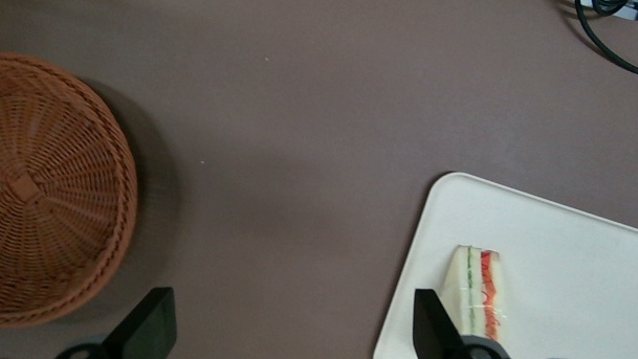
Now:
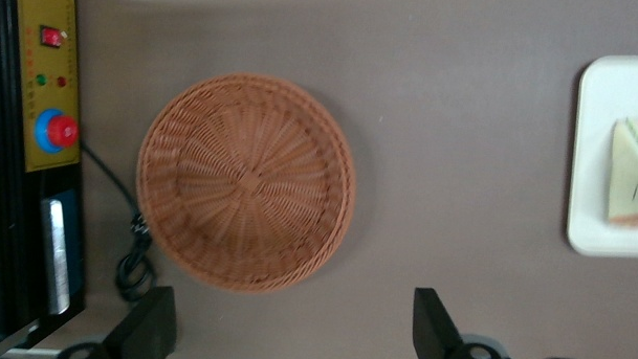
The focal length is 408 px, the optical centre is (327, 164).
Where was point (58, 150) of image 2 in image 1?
out of view
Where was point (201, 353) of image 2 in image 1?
out of view
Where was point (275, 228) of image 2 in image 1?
[40, 251]
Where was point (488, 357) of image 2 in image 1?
on the gripper
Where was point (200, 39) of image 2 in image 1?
[20, 4]
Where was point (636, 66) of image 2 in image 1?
[494, 190]
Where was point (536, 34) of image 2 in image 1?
[399, 121]
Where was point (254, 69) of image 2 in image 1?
[73, 59]
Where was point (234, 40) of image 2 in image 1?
[60, 19]
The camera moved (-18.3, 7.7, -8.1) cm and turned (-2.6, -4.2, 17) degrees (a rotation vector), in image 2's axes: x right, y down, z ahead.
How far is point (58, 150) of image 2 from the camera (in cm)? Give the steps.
Same point in image 1: out of view, so can't triangulate
Depth by eye ≈ 53.4 cm
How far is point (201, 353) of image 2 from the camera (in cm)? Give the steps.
Same point in image 1: out of view, so can't triangulate
Depth by eye ≈ 63.0 cm
